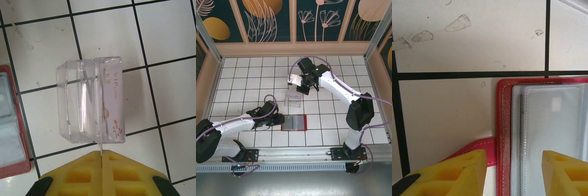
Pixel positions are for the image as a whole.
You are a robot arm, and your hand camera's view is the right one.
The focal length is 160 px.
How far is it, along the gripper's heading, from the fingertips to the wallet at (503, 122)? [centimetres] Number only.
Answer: 2.4
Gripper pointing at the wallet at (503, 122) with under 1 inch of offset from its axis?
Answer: yes
